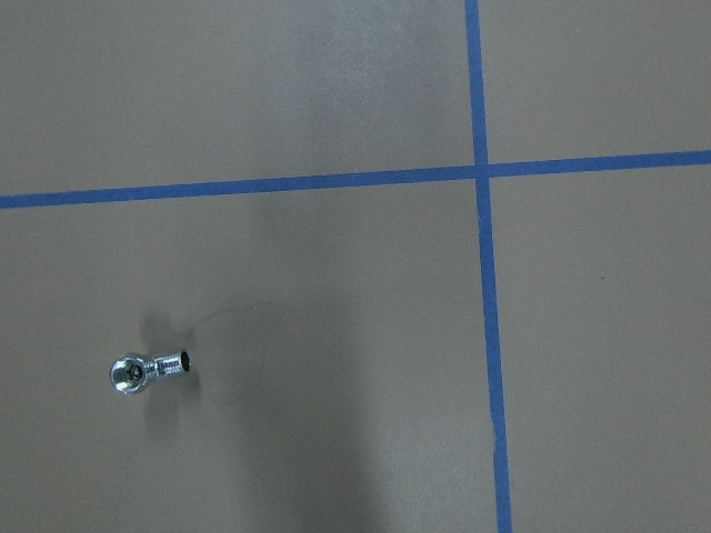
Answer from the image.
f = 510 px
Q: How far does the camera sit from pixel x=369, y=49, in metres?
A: Looks like 0.399 m.
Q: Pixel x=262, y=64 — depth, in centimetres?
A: About 40.2 cm from the camera.
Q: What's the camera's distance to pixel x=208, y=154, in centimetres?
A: About 40.0 cm.
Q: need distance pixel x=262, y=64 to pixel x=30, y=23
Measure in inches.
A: ~7.7 in
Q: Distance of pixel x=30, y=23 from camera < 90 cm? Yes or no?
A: yes
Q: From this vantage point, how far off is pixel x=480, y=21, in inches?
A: Looks like 15.6 in.
